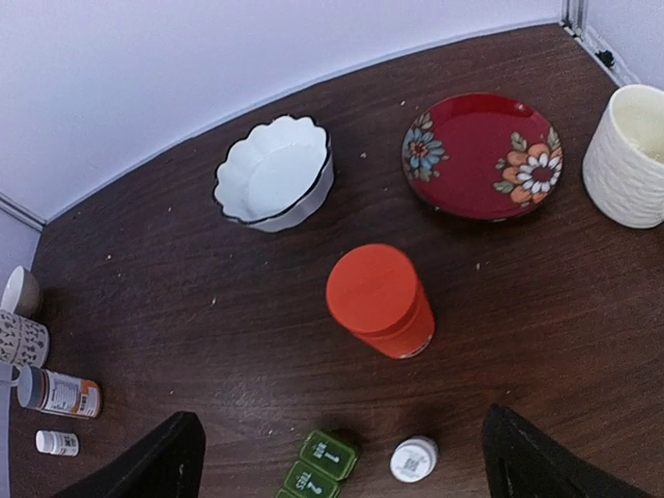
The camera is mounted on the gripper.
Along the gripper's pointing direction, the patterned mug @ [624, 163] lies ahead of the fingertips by 5.7 in.
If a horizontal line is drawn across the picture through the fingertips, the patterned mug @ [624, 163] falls above it.
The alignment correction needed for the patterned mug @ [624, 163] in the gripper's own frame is 8.4 in to the right and 2.5 in up.
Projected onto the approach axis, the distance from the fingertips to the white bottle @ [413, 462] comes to 2.2 in.
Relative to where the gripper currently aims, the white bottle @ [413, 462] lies 1.8 in to the right and 4.4 in down.
